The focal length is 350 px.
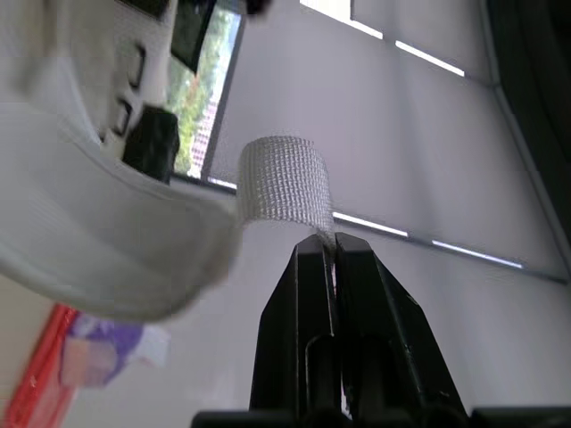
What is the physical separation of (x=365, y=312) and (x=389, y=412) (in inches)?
0.65

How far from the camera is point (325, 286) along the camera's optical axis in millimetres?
72

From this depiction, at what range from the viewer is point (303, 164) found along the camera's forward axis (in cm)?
9.9

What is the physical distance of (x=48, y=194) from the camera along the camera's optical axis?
15.2 cm

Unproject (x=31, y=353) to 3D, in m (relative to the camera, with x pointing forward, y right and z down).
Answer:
(0.325, -0.237, 0.127)

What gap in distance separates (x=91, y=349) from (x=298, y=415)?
361 mm

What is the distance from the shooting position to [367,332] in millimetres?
62

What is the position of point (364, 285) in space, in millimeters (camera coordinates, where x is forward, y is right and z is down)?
(70, 16, 14)

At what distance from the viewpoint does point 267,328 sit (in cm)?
6.7

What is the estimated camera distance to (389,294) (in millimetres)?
70

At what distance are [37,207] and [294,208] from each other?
122mm

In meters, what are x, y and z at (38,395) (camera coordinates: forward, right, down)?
(0.343, -0.242, 0.175)

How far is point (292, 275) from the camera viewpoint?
0.077 metres

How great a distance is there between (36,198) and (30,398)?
29.8 cm

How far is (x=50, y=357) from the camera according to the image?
1.100 ft

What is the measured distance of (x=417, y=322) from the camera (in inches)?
2.64
